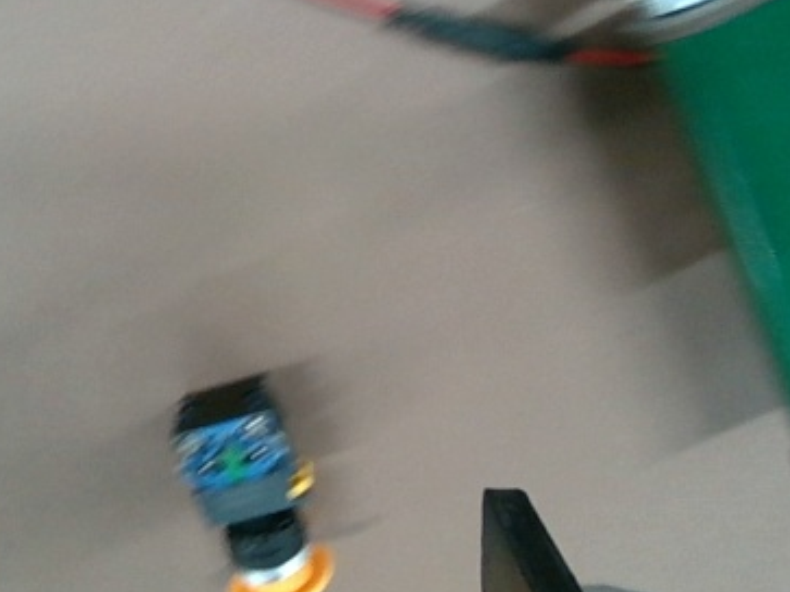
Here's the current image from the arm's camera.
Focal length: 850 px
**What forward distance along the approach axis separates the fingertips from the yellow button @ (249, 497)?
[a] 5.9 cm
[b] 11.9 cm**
[b]

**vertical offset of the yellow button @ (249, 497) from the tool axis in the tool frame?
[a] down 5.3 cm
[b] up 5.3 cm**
[a]

